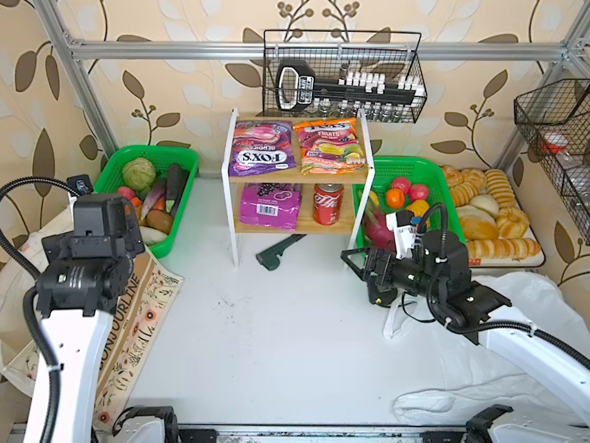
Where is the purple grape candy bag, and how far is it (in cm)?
(272, 205), 85.5 cm
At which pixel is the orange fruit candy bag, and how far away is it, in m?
(326, 150), 0.770 m
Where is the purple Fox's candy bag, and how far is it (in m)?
(253, 150), 0.778 m
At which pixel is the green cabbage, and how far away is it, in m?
(139, 174), 1.122 m
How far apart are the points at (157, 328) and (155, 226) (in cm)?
27.3
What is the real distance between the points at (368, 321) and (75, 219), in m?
0.681
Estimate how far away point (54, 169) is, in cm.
92.1
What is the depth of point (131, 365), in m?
0.852
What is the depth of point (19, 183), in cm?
53.1
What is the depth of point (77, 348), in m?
0.412
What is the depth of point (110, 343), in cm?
77.5
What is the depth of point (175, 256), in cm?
105.0
